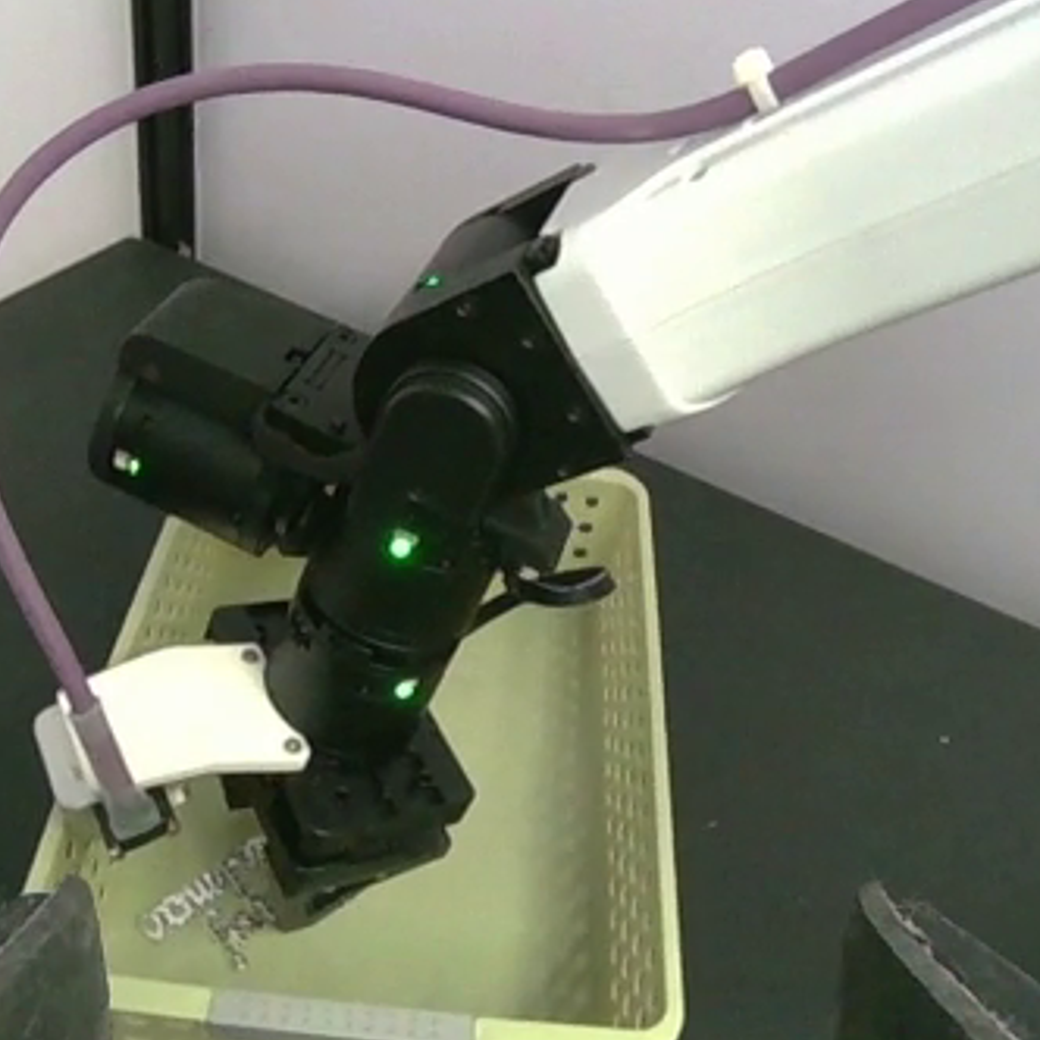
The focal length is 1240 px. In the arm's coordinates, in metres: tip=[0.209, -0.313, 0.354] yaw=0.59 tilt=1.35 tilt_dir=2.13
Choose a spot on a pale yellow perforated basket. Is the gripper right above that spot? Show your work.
Pale yellow perforated basket: pixel (496, 985)
Spot straight below the gripper: below the image
Gap right in the image: about 0.051 m
Gap up in the image: about 0.209 m
Image right, in the arm's axes = (cos(yaw), sin(yaw)) = (cos(0.59), sin(0.59)) = (0.831, 0.556)
Image up, in the arm's axes = (-sin(yaw), cos(yaw)) = (-0.556, 0.831)
Move = gap right * image right + gap up * image up = 0.051 * (0.831, 0.556) + 0.209 * (-0.556, 0.831) = (-0.074, 0.202) m
New position = tip + move = (0.209, -0.313) + (-0.074, 0.202) = (0.135, -0.111) m
Distance to move = sqrt((-0.074)^2 + 0.202^2) = 0.215 m
Lined up (within 0.02 m)? 0.215 >= 0.02, so no
